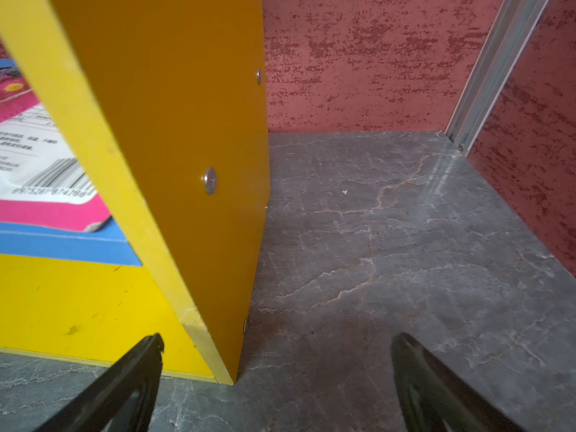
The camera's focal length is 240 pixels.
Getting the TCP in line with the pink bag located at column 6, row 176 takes 101 millimetres left and 58 millimetres up.
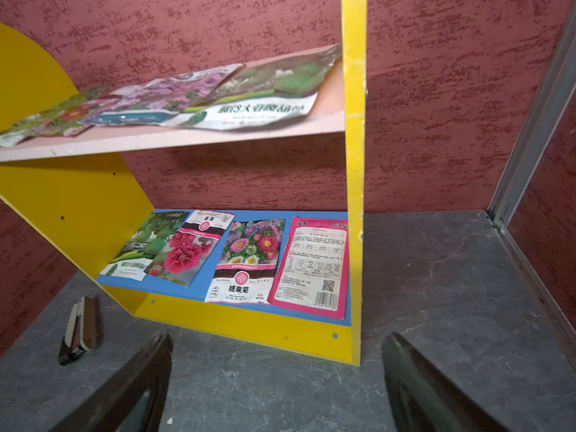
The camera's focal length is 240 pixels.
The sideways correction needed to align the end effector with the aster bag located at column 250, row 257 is 42 millimetres left.
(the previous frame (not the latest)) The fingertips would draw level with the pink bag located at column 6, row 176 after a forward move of 23 millimetres.
